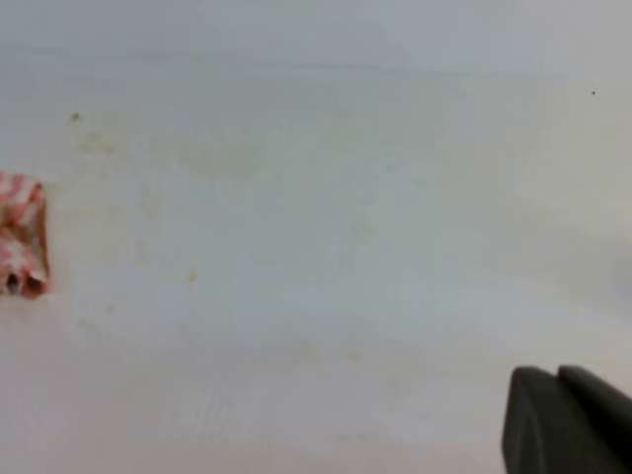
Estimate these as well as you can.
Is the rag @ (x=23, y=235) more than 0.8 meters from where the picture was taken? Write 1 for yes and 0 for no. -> 0
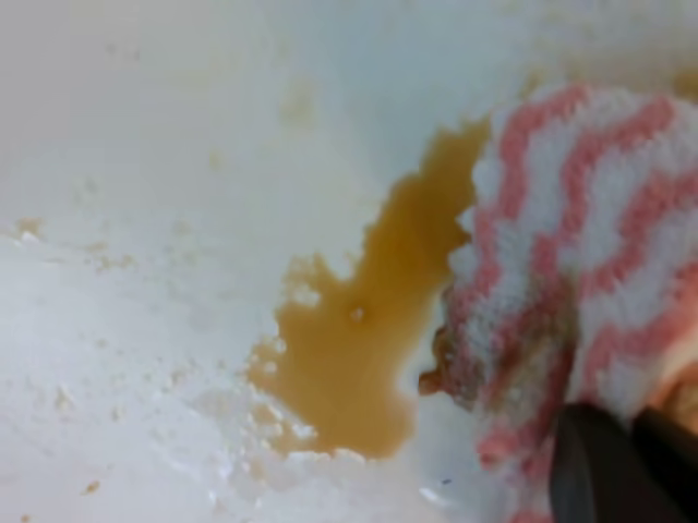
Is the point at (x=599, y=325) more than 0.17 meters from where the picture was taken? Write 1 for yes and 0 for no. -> 0
